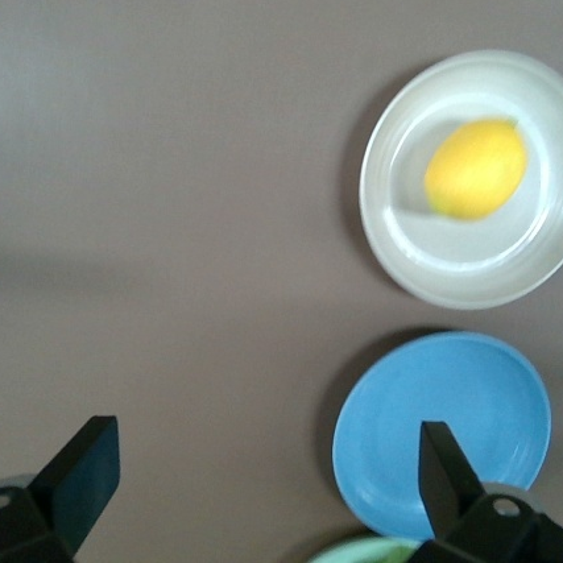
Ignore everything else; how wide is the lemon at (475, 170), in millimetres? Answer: 81
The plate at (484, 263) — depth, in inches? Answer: 16.8
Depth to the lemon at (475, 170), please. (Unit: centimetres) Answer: 35.8
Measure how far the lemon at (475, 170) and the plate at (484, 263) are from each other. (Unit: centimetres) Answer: 10.0
